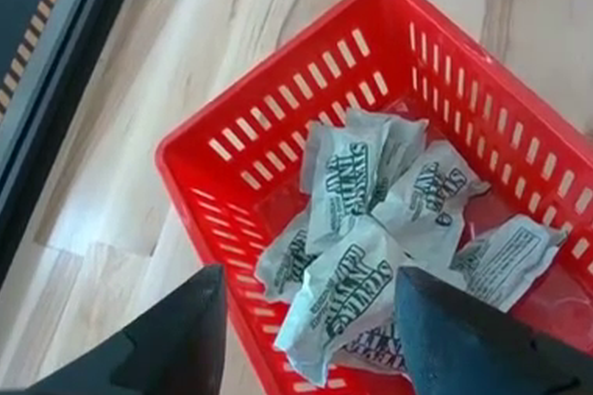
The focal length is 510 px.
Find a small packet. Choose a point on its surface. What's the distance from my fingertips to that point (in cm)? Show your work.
Where the fingertips would meet: pixel (313, 288), depth ≈ 11.0 cm
Small packet: pixel (284, 259), depth ≈ 18.8 cm
Forward = object depth − fingertip depth = 18.8 − 11.0 = 7.8 cm
Right of the fingertips ≈ -0.3 cm
Down from the fingertips ≈ 0.3 cm
Straight-line distance = √(forward² + right² + down²) = √(7.8² + (-0.3)² + 0.3²) = 7.8 cm
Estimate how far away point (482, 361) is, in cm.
7.1
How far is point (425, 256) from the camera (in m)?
0.168
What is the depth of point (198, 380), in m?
0.079
